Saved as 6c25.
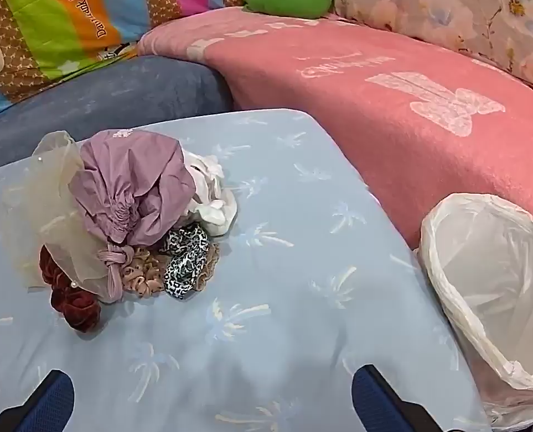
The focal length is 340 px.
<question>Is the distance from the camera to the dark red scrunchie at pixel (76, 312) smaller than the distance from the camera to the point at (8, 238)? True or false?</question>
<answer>True.</answer>
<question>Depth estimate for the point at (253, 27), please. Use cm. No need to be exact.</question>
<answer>From the look of it, the point at (253, 27) is 92 cm from the camera.</answer>
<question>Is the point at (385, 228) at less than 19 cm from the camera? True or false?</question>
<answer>False.</answer>
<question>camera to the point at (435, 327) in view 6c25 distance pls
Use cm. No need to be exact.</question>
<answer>Measured from the camera, the point at (435, 327) in view 6c25 is 26 cm away.</answer>
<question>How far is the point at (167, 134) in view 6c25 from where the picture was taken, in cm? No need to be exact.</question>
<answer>The distance between the lens and the point at (167, 134) in view 6c25 is 51 cm.</answer>
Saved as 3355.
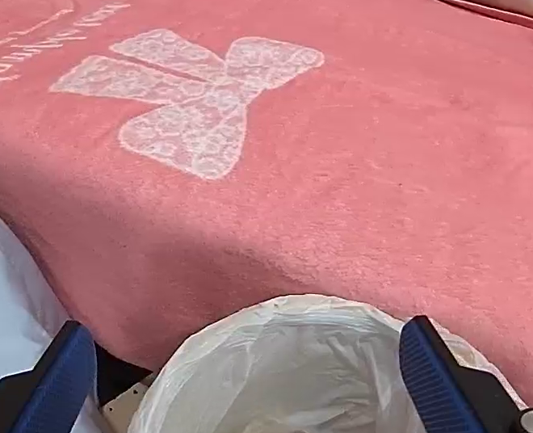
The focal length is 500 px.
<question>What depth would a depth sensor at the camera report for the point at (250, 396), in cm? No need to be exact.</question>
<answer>Relative to the camera, the point at (250, 396) sits at a depth of 38 cm.</answer>
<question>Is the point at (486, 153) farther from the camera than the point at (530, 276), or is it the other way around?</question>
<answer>Between the point at (530, 276) and the point at (486, 153), the one that lies farther from the camera is the point at (486, 153).</answer>
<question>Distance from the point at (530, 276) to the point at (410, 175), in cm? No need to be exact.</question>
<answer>The distance from the point at (410, 175) to the point at (530, 276) is 14 cm.</answer>
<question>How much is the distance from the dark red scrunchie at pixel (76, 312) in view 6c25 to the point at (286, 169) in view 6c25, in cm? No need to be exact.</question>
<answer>The estimated distance from the point at (286, 169) in view 6c25 to the dark red scrunchie at pixel (76, 312) in view 6c25 is 29 cm.</answer>
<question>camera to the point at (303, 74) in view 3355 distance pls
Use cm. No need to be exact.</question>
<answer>Looking through the camera, the point at (303, 74) in view 3355 is about 53 cm away.</answer>
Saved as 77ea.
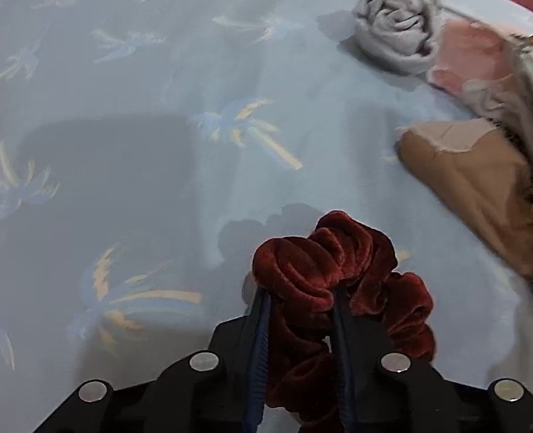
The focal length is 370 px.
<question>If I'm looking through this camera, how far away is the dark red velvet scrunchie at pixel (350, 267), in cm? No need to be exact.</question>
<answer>The camera is separated from the dark red velvet scrunchie at pixel (350, 267) by 12 cm.</answer>
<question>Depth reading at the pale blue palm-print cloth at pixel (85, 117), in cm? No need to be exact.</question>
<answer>The range from the camera to the pale blue palm-print cloth at pixel (85, 117) is 17 cm.</answer>
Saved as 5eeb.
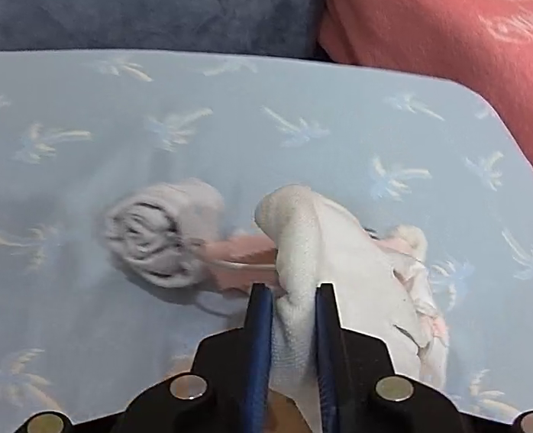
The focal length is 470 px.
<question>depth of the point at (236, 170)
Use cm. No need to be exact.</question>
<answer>The distance between the lens and the point at (236, 170) is 31 cm.</answer>
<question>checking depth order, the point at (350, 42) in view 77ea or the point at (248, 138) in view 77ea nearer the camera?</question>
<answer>Comparing the point at (350, 42) in view 77ea with the point at (248, 138) in view 77ea, the nearer to the camera is the point at (248, 138) in view 77ea.</answer>
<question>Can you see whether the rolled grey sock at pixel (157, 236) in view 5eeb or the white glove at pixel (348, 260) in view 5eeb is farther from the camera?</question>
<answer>Of the pair the rolled grey sock at pixel (157, 236) in view 5eeb and the white glove at pixel (348, 260) in view 5eeb, the one farther out is the rolled grey sock.</answer>
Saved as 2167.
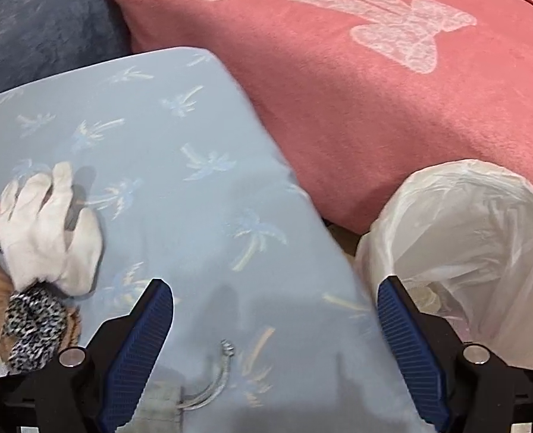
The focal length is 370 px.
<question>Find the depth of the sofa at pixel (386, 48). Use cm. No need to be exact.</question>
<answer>Seen from the camera, the sofa at pixel (386, 48) lies at a depth of 36 cm.</answer>
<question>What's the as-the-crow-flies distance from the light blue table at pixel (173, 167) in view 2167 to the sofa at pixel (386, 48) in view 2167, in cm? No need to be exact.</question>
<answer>A straight line from the light blue table at pixel (173, 167) in view 2167 to the sofa at pixel (386, 48) in view 2167 would be 26 cm long.</answer>
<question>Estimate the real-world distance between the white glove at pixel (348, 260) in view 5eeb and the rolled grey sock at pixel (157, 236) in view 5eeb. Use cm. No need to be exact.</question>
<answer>Measured point to point, the white glove at pixel (348, 260) in view 5eeb and the rolled grey sock at pixel (157, 236) in view 5eeb are 11 cm apart.</answer>
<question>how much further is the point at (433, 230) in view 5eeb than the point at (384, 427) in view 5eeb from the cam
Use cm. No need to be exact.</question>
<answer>The point at (433, 230) in view 5eeb sits deeper in the scene than the point at (384, 427) in view 5eeb, by 24 cm.</answer>
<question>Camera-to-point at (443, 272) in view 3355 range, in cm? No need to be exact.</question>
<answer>Looking through the camera, the point at (443, 272) in view 3355 is about 35 cm away.</answer>
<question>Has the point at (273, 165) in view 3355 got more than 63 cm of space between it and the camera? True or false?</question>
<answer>False.</answer>
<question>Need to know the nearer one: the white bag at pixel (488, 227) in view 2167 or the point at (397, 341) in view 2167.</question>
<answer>Looking at the white bag at pixel (488, 227) in view 2167 and the point at (397, 341) in view 2167, what sits nearer the lens is the point at (397, 341) in view 2167.</answer>
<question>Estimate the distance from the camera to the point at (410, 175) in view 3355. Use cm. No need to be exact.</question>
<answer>The camera is separated from the point at (410, 175) in view 3355 by 43 cm.</answer>
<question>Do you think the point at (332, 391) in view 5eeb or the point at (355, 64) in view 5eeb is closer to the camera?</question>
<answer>Of the point at (332, 391) in view 5eeb and the point at (355, 64) in view 5eeb, the shallower in depth is the point at (332, 391) in view 5eeb.</answer>
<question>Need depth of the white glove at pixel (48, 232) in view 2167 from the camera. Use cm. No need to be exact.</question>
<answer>From the lens, the white glove at pixel (48, 232) in view 2167 is about 22 cm away.</answer>
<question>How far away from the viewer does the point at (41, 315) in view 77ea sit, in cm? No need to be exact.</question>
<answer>From the lens, the point at (41, 315) in view 77ea is about 13 cm away.</answer>
